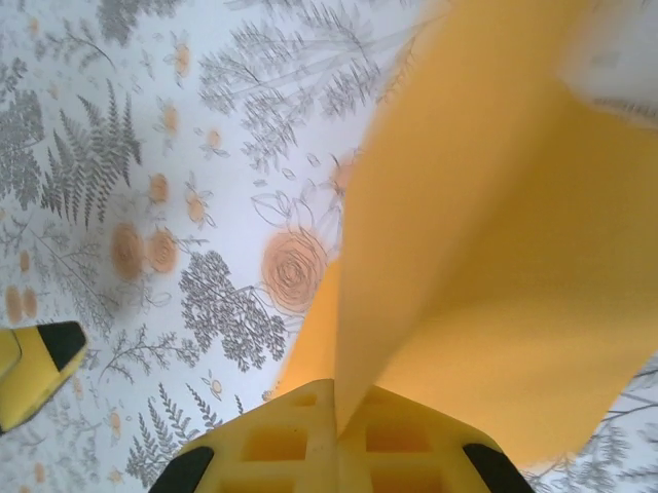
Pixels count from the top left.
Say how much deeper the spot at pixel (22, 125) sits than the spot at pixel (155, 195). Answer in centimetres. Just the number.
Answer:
10.6
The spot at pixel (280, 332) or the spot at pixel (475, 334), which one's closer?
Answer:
spot at pixel (475, 334)
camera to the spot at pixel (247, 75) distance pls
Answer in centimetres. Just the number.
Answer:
20.5
